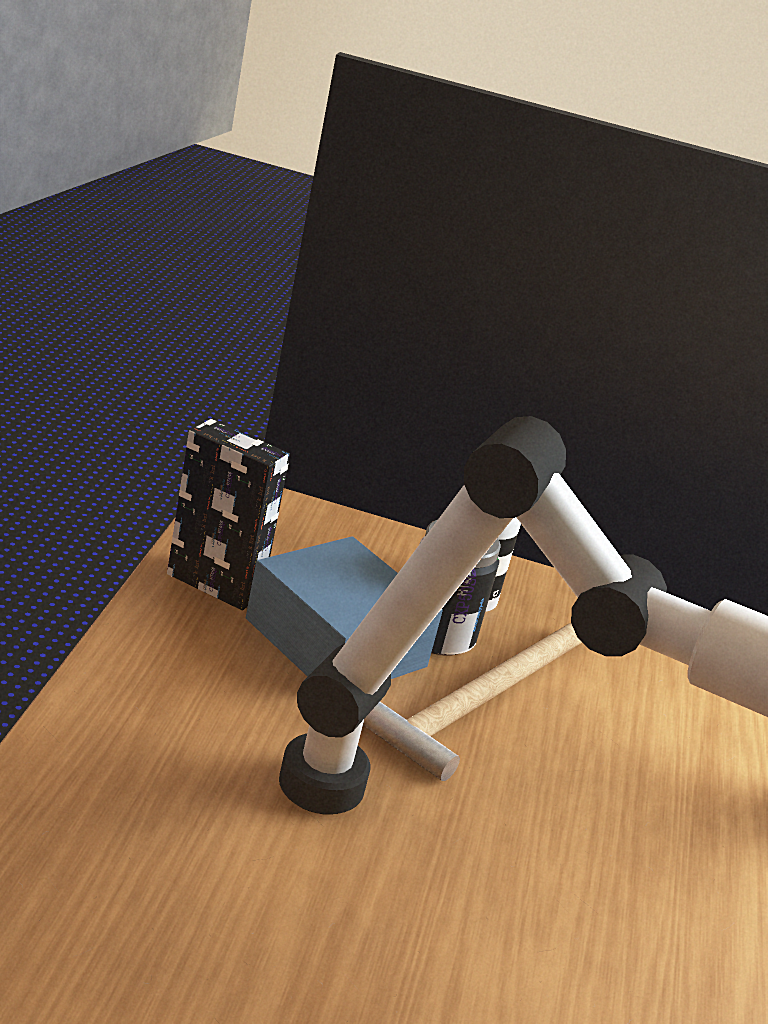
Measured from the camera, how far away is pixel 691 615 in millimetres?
1060

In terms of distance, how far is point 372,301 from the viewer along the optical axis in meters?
1.901

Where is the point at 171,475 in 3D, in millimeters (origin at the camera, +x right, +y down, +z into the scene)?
(-529, -91, 3557)

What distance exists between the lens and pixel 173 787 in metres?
1.216

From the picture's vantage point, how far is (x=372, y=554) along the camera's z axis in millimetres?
1473

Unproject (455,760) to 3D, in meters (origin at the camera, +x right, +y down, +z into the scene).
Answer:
(0.065, 0.225, 1.292)

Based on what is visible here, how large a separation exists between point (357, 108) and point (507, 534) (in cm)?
62.1

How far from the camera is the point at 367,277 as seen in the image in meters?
1.888

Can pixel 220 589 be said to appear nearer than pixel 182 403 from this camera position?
Yes

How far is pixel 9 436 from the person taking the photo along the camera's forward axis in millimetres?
3560

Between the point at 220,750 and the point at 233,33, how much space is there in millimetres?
5245

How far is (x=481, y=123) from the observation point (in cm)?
176.6

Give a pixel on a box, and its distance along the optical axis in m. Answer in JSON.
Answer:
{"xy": [324, 602], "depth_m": 1.377}

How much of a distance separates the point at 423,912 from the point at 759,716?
0.509 meters

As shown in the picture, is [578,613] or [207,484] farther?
[207,484]

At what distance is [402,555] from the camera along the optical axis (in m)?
1.626

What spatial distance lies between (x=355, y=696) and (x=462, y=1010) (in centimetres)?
25.5

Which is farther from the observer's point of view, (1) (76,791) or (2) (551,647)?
(2) (551,647)
